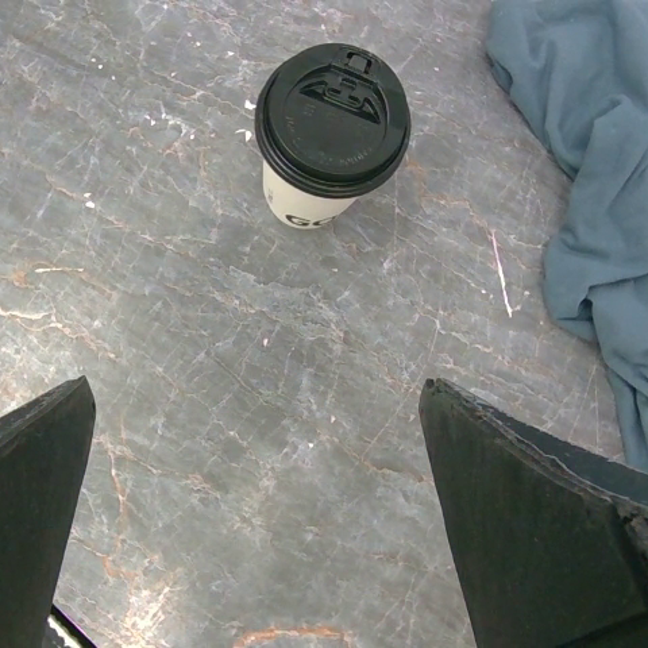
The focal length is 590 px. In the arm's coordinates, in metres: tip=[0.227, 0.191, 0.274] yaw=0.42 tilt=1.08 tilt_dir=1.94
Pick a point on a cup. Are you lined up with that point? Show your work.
Cup: at (334, 115)
Spot straight below the gripper: (226, 421)
Offset right in the image: about 0.055 m
Offset up in the image: about 0.165 m
Image right, in the arm's axes = (cos(yaw), sin(yaw)) = (cos(0.42), sin(0.42)) = (0.913, 0.408)
Image up, in the arm's axes = (-sin(yaw), cos(yaw)) = (-0.408, 0.913)
Move = offset right * image right + offset up * image up = 0.055 * (0.913, 0.408) + 0.165 * (-0.408, 0.913) = (-0.017, 0.173) m
New position = tip + move = (0.227, 0.191) + (-0.017, 0.173) = (0.210, 0.364) m
Length of the move = sqrt((-0.017)^2 + 0.173^2) = 0.174 m
Lined up (within 0.02 m)? 0.174 >= 0.02, so no
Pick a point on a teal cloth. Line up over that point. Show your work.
Teal cloth: at (620, 70)
Spot straight below the gripper: (226, 421)
Offset right in the image: about 0.278 m
Offset up in the image: about 0.246 m
Image right, in the arm's axes = (cos(yaw), sin(yaw)) = (cos(0.42), sin(0.42)) = (0.913, 0.408)
Image up, in the arm's axes = (-sin(yaw), cos(yaw)) = (-0.408, 0.913)
Move = offset right * image right + offset up * image up = 0.278 * (0.913, 0.408) + 0.246 * (-0.408, 0.913) = (0.153, 0.338) m
New position = tip + move = (0.227, 0.191) + (0.153, 0.338) = (0.380, 0.529) m
Length of the move = sqrt(0.153^2 + 0.338^2) = 0.371 m
Lined up to begin with (within 0.02 m)? 0.371 >= 0.02, so no
